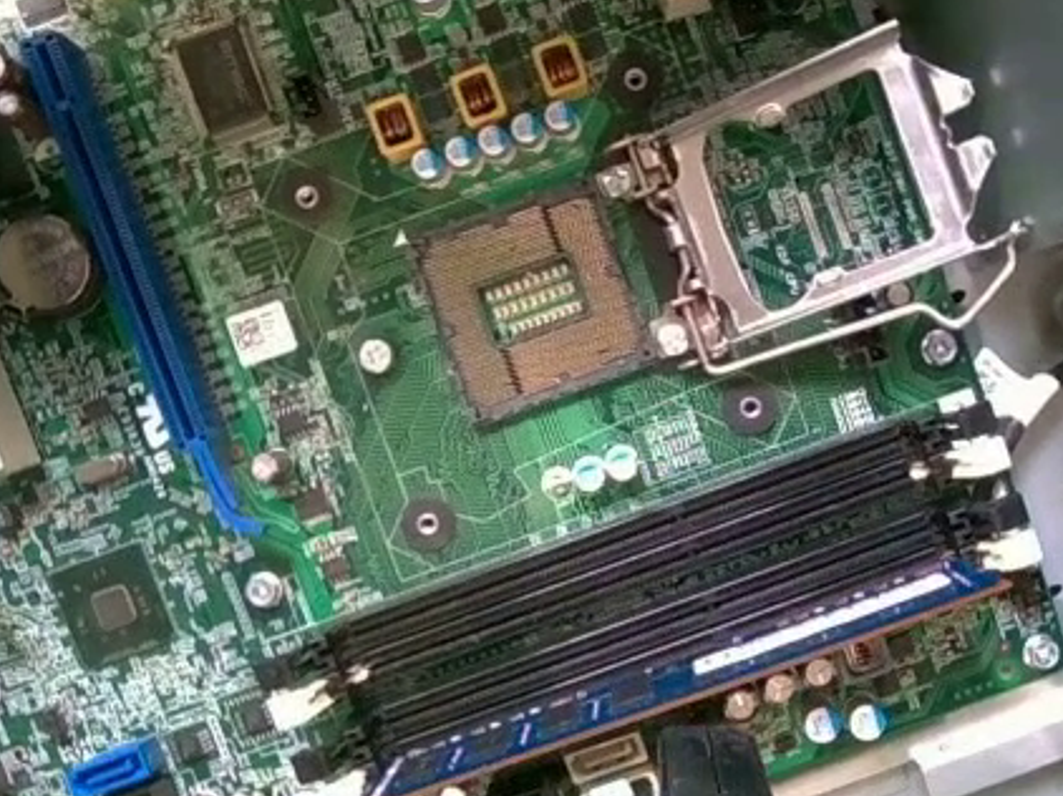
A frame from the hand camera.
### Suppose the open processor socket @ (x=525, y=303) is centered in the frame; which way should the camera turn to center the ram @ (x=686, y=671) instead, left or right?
right

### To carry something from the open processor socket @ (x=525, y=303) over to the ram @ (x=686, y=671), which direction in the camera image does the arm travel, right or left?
right

